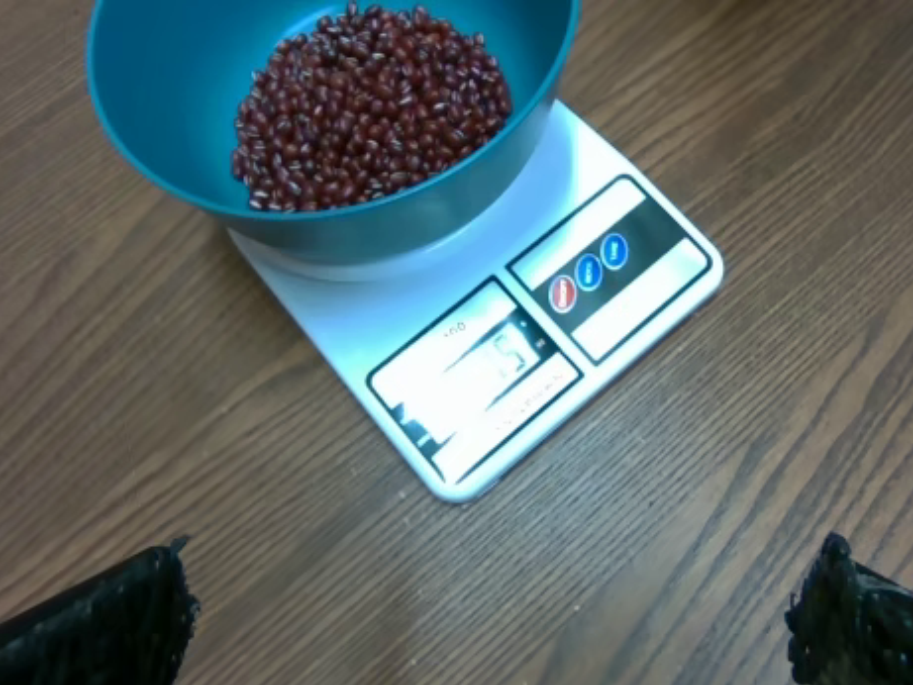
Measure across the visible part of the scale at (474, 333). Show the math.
Actual size ~ 15.1 cm
Opposite edges: (339, 377), (617, 152)
Size in the image = sqrt((617 - 339)**2 + (377 - 152)**2) = 358 px
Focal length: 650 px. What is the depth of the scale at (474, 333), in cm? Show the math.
Depth = focal length * actual size / size in the image = 650 * 15.1 / 358 = 27.4 cm
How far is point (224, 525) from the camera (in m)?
0.258
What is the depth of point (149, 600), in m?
0.086
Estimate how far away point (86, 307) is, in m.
0.298
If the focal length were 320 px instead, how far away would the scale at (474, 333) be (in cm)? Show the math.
Depth = focal length * actual size / size in the image = 320 * 15.1 / 358 = 13.5 cm
